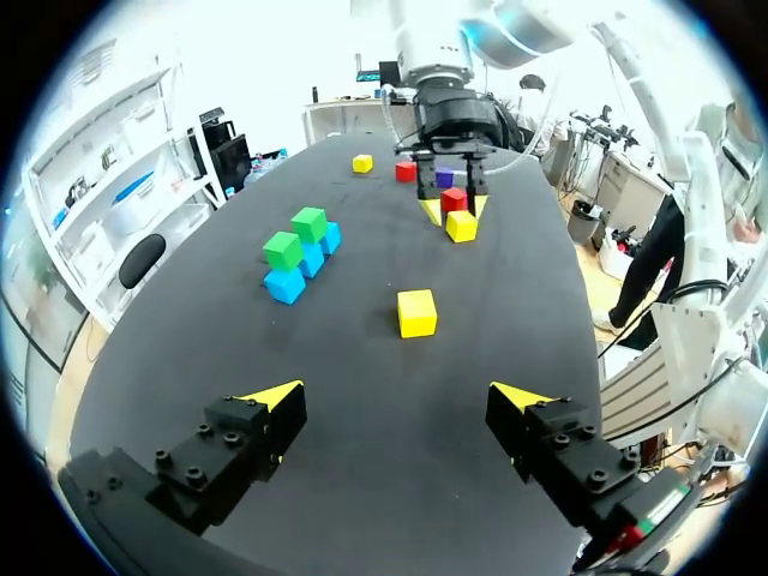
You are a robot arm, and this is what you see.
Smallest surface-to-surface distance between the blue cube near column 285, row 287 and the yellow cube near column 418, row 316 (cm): 11
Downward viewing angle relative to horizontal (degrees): 48
